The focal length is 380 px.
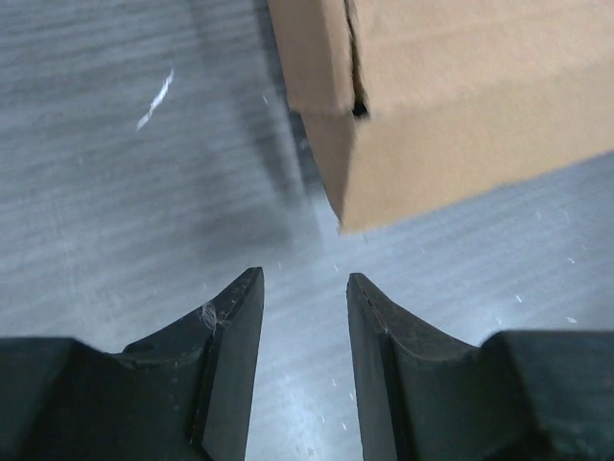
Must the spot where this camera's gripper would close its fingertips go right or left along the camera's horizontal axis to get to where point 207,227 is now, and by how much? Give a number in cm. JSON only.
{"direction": "left", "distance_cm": 4.1}

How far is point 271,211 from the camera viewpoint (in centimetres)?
16.8

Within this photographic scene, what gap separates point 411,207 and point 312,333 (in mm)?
88

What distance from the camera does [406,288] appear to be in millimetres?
206

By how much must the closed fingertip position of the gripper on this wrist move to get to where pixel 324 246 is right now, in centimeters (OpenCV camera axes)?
(1.1, -1.0, 3.2)

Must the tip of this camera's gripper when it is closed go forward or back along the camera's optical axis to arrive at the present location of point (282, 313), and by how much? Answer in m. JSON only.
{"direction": "forward", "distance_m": 0.037}

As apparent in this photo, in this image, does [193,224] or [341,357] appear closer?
[193,224]

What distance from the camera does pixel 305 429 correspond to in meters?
0.215

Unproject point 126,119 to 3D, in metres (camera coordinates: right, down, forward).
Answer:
(-0.068, -0.042, 0.139)

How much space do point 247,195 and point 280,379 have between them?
10.1cm

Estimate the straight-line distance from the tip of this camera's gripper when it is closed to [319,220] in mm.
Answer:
36

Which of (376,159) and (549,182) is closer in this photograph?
(376,159)

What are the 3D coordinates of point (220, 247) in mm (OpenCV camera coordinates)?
(-38, 7, 166)

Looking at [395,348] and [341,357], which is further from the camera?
[341,357]

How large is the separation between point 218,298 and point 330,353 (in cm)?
11.0

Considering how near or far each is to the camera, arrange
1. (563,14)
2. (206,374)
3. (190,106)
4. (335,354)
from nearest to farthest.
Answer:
(206,374) < (563,14) < (190,106) < (335,354)

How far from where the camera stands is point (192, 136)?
0.485 feet

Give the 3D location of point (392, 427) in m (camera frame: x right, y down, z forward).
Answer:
(0.016, 0.037, 0.071)

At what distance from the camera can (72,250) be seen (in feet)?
0.483

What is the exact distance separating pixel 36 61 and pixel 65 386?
0.440ft

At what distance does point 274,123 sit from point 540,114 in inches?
3.85

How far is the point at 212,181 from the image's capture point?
0.156m

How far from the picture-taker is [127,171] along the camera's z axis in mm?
144

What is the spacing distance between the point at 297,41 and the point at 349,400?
7.45 inches

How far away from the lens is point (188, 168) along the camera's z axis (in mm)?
151

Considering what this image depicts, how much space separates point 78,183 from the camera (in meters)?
0.141

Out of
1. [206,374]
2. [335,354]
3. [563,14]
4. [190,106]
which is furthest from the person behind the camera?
[335,354]
